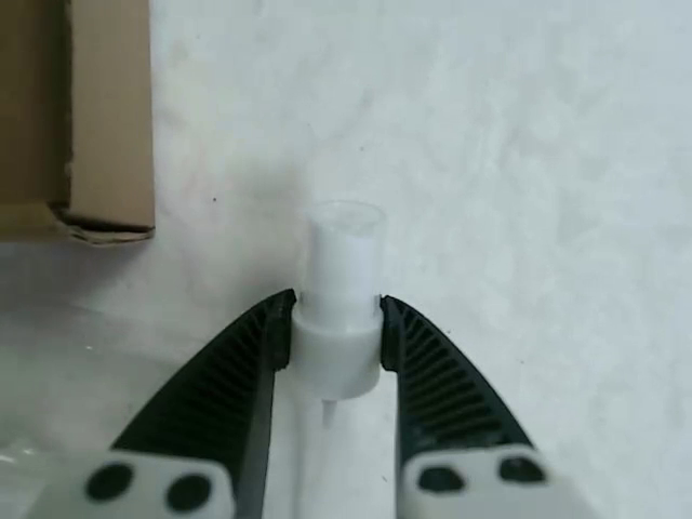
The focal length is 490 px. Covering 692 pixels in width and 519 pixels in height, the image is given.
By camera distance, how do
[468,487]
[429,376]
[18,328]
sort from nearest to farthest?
[468,487] → [429,376] → [18,328]

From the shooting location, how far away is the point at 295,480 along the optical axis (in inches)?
6.96

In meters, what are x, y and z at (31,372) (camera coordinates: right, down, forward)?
(-0.108, 0.038, 0.163)

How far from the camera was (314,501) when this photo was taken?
17.7 cm

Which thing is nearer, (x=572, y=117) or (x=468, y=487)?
(x=468, y=487)

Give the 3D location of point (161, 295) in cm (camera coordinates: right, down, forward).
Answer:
(-6.8, 1.3, 17.1)

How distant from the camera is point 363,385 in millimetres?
134

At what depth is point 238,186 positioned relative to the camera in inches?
6.91

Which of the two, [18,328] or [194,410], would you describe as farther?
[18,328]

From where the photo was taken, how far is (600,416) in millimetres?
184

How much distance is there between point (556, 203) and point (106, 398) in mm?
174

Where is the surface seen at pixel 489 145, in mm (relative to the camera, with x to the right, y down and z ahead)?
(50, -43, 183)

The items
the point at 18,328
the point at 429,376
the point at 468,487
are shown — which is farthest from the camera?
the point at 18,328

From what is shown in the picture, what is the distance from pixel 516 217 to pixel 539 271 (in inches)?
0.87

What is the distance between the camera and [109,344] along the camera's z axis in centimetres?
16.7

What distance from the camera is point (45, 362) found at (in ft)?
0.539

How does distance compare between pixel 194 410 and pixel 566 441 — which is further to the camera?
pixel 566 441

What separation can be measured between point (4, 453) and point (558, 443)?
0.192 m

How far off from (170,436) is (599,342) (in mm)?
155

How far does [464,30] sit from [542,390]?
13.6 centimetres

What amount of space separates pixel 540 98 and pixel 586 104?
0.018 m

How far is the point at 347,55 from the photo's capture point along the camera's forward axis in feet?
0.582

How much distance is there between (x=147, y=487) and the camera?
75 millimetres
